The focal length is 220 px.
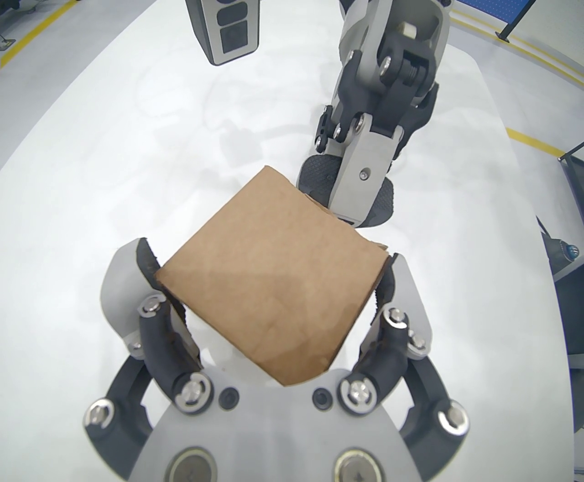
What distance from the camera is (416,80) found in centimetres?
9.0

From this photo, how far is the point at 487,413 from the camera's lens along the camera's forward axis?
0.161 meters

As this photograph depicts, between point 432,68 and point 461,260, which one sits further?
point 461,260

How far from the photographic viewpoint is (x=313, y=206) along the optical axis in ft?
0.377

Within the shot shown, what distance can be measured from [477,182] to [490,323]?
177 millimetres

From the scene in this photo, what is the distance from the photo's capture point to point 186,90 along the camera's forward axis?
239 millimetres

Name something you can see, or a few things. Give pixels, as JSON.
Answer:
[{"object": "blue panel", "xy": [515, 9]}]

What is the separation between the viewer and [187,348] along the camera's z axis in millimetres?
78

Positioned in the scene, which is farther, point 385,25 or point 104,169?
point 104,169

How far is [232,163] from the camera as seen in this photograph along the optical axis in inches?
8.32

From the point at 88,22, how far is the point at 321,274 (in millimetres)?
2249

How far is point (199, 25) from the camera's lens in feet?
0.344

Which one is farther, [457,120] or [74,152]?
[457,120]

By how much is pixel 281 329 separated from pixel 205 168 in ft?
0.567

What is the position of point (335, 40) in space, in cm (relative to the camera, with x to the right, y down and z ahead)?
(8.9, -32.4, 32.8)

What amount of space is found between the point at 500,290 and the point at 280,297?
25.6 cm

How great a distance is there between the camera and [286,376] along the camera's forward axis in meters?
0.082

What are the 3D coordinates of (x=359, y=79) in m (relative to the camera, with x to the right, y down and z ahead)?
(0.038, -0.078, 0.099)
